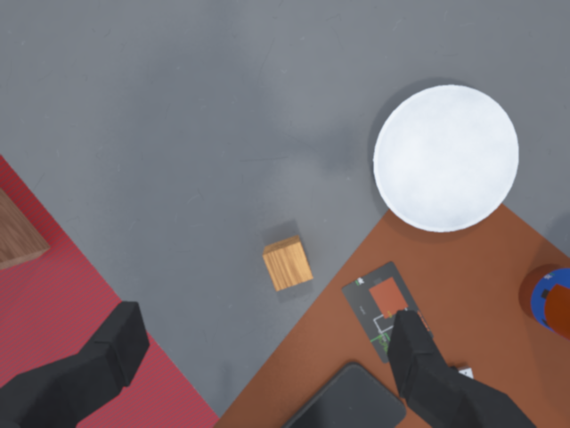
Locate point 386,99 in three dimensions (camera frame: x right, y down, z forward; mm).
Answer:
(87, -98, 265)

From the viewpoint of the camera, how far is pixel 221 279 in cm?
28.5

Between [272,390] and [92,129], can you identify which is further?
[272,390]

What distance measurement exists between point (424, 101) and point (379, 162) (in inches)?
2.37

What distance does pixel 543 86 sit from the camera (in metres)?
0.264

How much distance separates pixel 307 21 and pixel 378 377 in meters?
0.326

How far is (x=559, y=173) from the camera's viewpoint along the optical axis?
0.895ft

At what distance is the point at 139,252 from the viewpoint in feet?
0.927

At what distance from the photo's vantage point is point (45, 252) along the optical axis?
3.855 ft

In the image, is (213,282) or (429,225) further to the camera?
(213,282)

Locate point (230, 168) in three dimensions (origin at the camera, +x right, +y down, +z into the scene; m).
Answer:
(-0.048, -0.040, 0.273)

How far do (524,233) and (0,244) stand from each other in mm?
1345

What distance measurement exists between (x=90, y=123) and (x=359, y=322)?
11.77 inches

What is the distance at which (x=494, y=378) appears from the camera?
0.296 meters

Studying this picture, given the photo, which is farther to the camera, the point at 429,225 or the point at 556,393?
the point at 556,393

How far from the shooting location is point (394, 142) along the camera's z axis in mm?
262

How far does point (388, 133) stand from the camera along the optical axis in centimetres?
25.4
